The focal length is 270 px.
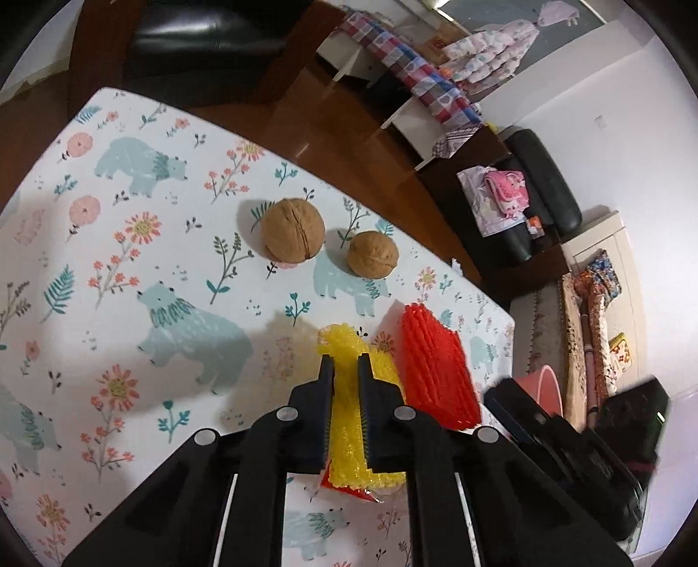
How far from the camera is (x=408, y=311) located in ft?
0.641

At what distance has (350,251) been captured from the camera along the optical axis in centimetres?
17.8

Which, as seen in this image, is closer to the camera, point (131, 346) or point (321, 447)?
point (321, 447)

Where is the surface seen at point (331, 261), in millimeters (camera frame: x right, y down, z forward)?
(-10, -23, 180)

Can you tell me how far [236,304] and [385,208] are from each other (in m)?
1.098

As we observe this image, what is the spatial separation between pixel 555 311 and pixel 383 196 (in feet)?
3.242

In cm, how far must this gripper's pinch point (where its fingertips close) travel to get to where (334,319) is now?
4.3

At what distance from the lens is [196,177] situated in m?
0.137

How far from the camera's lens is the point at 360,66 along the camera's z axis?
1.363 m

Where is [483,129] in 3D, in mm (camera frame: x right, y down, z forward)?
(705, -857, 1062)

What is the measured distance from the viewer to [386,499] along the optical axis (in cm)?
14.3

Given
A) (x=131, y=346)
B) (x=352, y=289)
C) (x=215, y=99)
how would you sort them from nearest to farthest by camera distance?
(x=131, y=346) → (x=352, y=289) → (x=215, y=99)

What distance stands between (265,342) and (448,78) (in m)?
1.716

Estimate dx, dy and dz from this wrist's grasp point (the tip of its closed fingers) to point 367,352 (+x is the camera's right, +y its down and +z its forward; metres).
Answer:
(0.011, -0.006, 0.003)

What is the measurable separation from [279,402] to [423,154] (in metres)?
1.627

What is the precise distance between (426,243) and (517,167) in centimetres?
95.4

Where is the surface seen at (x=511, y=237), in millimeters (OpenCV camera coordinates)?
(878, -315, 1223)

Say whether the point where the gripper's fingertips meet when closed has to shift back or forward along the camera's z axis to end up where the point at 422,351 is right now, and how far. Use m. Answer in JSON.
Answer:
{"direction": "forward", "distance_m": 0.040}

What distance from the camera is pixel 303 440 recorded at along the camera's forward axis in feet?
0.227

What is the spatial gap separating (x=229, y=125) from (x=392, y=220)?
0.784 metres

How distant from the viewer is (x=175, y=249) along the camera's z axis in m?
0.120

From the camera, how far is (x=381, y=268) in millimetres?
176

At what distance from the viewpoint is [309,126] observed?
1.045 metres

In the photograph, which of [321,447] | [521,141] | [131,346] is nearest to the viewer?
[321,447]

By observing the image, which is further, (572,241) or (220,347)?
(572,241)

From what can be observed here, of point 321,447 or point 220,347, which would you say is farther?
point 220,347

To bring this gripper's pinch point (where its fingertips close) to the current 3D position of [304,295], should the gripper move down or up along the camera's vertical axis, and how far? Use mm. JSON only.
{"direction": "up", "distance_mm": 35}
